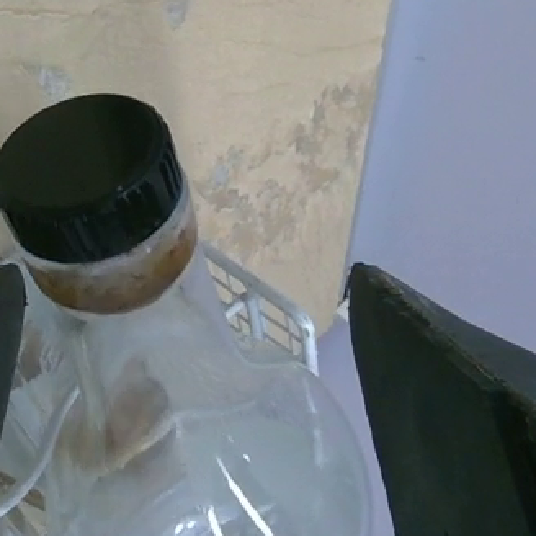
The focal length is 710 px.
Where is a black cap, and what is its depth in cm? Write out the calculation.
Pixel: (87, 177)
Edge pixels: (0, 208), (173, 150)
Size in the image = √((173 - 0)² + (208 - 150)²) = 182 px
Real size ≈ 2.7 cm
Distance from the camera = focal length · real size / size in the image = 710 · 2.7 / 182 = 10.5 cm
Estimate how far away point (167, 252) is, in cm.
11.0
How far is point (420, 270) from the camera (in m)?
0.558
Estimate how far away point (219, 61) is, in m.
0.356
